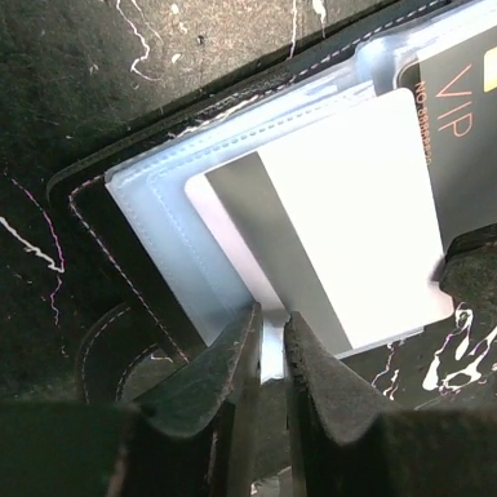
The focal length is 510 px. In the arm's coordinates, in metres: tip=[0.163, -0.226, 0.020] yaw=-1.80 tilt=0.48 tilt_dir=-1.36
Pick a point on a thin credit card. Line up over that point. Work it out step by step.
Thin credit card: at (496, 96)
Spot straight below the gripper: (270, 318)
Offset right in the image ≈ 0.061 m
Offset up in the image ≈ 0.059 m
Image right, in the arm's axes = (cos(yaw), sin(yaw)) = (cos(-1.80), sin(-1.80)) = (-0.227, -0.974)
Image up, in the arm's axes = (-sin(yaw), cos(yaw)) = (0.974, -0.227)
Move = offset right × image right + offset up × image up = 0.061 × (-0.227, -0.974) + 0.059 × (0.974, -0.227) = (0.044, -0.073) m
New position = tip + move = (0.163, -0.226) + (0.044, -0.073) = (0.207, -0.299) m
Length of the move = √(0.044² + (-0.073)²) = 0.085 m
Already lined up (within 0.02 m)? 0.085 ≥ 0.02, so no
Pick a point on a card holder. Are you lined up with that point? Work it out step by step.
Card holder: at (143, 223)
Spot straight below the gripper: (270, 318)
Offset right in the image ≈ -0.030 m
Offset up in the image ≈ 0.040 m
Image right, in the arm's axes = (cos(yaw), sin(yaw)) = (cos(-1.80), sin(-1.80)) = (-0.227, -0.974)
Image up, in the arm's axes = (-sin(yaw), cos(yaw)) = (0.974, -0.227)
Move = offset right × image right + offset up × image up = -0.030 × (-0.227, -0.974) + 0.040 × (0.974, -0.227) = (0.046, 0.020) m
New position = tip + move = (0.163, -0.226) + (0.046, 0.020) = (0.209, -0.206) m
Length of the move = √(0.046² + 0.020²) = 0.050 m
Lined up (within 0.02 m)? 0.050 ≥ 0.02, so no
